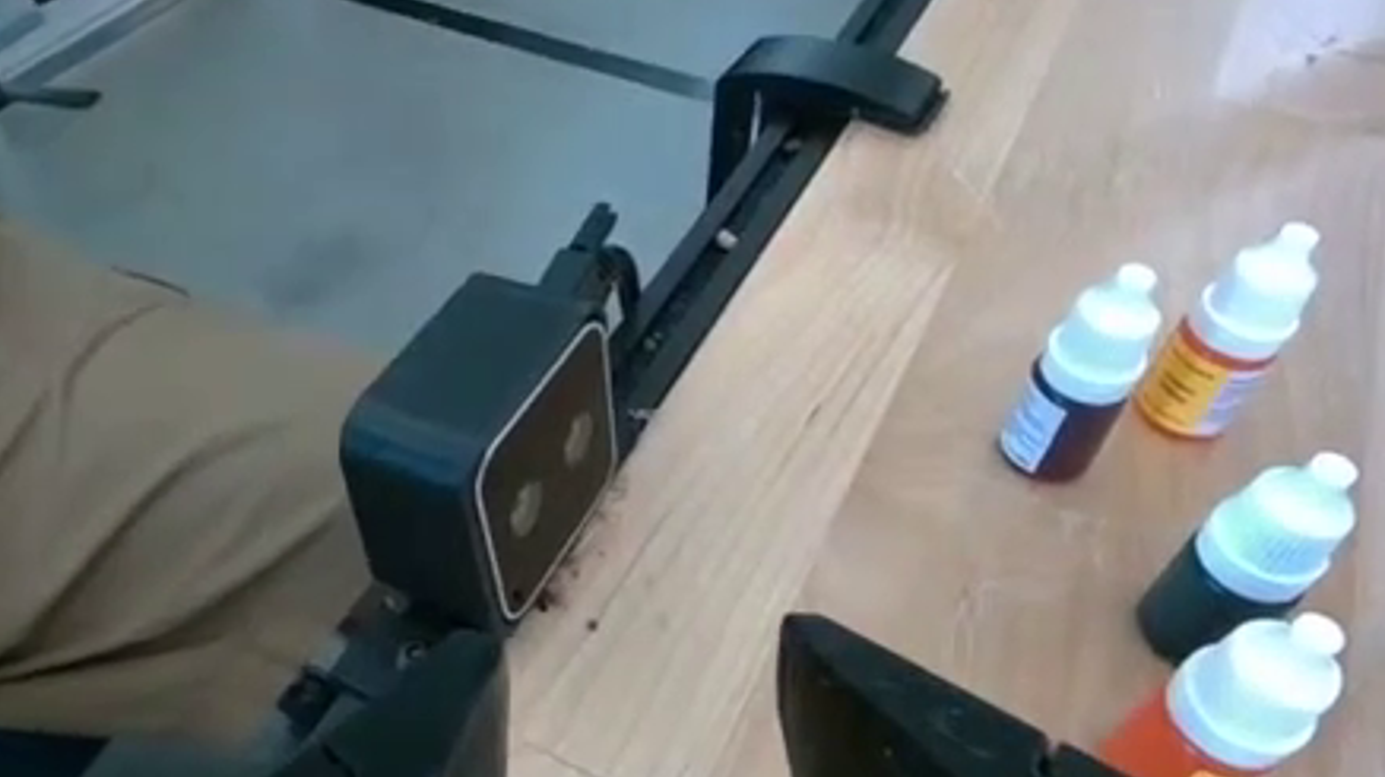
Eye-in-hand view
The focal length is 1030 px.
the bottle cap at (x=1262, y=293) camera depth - 192mm
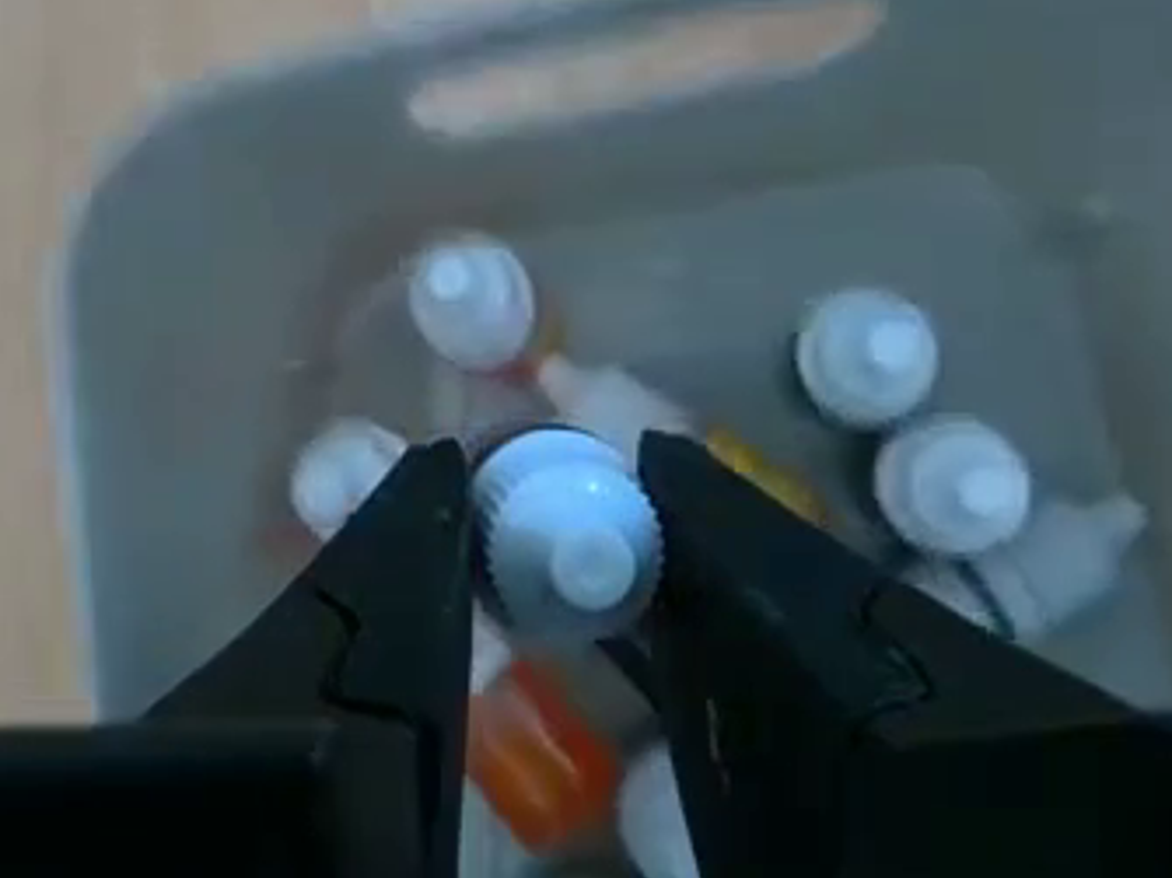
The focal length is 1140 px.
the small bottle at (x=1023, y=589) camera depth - 159mm
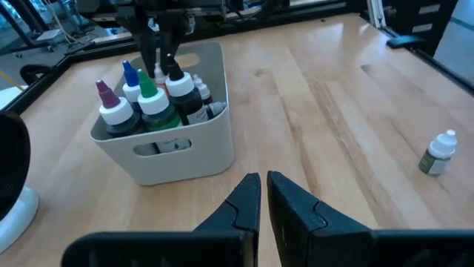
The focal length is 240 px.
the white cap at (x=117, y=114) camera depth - 225mm
